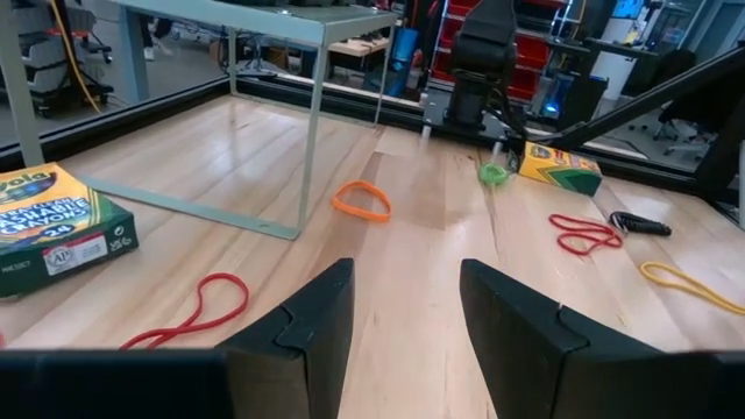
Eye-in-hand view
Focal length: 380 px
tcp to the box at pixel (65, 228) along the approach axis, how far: Estimated 10.3 centimeters.
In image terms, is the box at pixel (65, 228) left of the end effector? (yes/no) Yes
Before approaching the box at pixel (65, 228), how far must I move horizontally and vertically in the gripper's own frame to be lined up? Move 19.1 centimeters left and 2.7 centimeters down.
